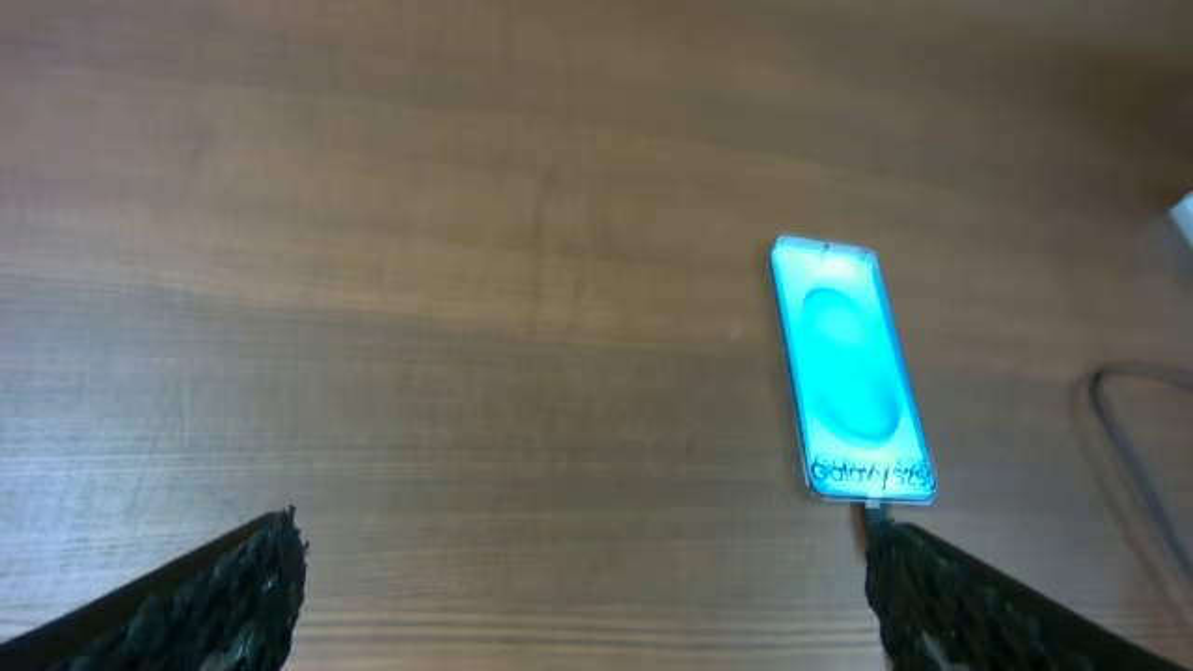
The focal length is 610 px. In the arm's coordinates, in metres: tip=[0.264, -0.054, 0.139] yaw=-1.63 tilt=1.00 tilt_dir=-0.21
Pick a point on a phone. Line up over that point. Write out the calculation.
Phone: at (867, 459)
Where the gripper would land: (493, 629)
Error right in the image ≈ 0.174 m
Error up in the image ≈ 0.079 m
Image right, in the arm's axes = (cos(yaw), sin(yaw)) = (cos(-1.63), sin(-1.63)) = (-0.059, -0.998)
Image up, in the arm's axes = (-sin(yaw), cos(yaw)) = (0.998, -0.059)
Move = error right × image right + error up × image up = 0.174 × (-0.059, -0.998) + 0.079 × (0.998, -0.059) = (0.069, -0.178) m
Goal = tip + move = (0.264, -0.054) + (0.069, -0.178) = (0.333, -0.232) m
Length of the move = √(0.069² + (-0.178)²) = 0.191 m
Lined up to begin with (within 0.02 m)? 0.191 ≥ 0.02, so no
